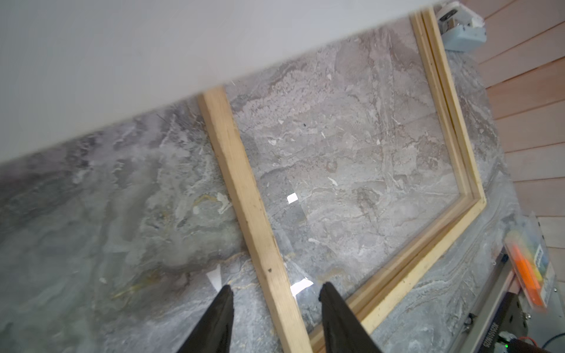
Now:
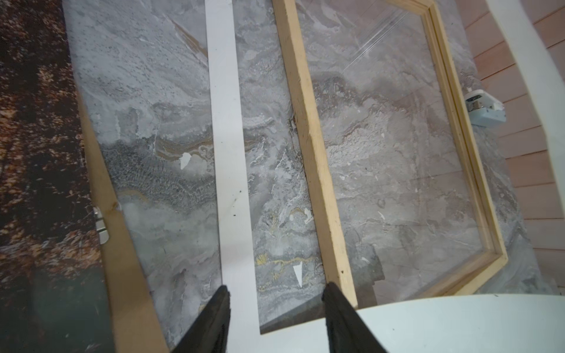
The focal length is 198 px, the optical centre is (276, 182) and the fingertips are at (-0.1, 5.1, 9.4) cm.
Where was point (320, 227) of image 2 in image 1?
[239, 215]
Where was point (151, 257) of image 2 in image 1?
out of view
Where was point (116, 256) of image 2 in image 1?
out of view
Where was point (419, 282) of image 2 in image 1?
[386, 249]
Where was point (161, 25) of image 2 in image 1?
out of view
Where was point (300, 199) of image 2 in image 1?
[208, 182]
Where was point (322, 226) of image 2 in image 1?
[239, 214]
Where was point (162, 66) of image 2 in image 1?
out of view
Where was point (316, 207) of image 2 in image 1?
[230, 189]
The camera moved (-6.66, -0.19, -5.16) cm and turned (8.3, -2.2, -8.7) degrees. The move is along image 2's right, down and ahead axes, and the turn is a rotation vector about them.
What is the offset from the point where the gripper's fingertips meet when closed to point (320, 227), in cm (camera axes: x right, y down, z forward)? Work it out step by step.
Match in image 1: (239, 215)
Lens distortion: small
Corrected for the turn = (239, 215) rotated by (-8.3, 2.2, 8.7) degrees = (239, 239)
Shift in x = 239 - 320 = -81 px
Pixels from centre = 239 - 276 = -37 px
Depth = (focal length · move right - pixels from centre · move ahead) / shift = (198 · (-6.66) - (-37) · (-5.16)) / (-81) = (-1318.68 - 190.92) / (-81) = -1509.6 / (-81) = 18.6 cm
Right of the camera ≈ 4.1 cm
Down from the camera ≈ 4.0 cm
From the fingertips = (right, down, depth) - fingertips = (4.1, 4.0, 18.6) - (-0.1, 5.1, 9.4) = (4.2, -1.1, 9.2) cm
Would closing now pinch that exact spot? no
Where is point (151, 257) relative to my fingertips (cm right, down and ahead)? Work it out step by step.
Match in image 1: out of view, so can't triangulate
Depth by eye ≈ 13.4 cm
Right of the camera ≈ -8.5 cm
Down from the camera ≈ 4.8 cm
From the fingertips = (right, down, depth) - fingertips = (-8.5, 4.8, 13.4) - (-0.1, 5.1, 9.4) = (-8.4, -0.3, 4.0) cm
Would closing now pinch that exact spot? no
